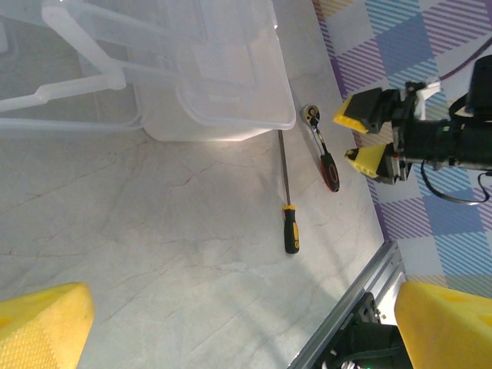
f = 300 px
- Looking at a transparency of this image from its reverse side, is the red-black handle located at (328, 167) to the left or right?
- Left
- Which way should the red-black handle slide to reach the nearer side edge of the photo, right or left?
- Right
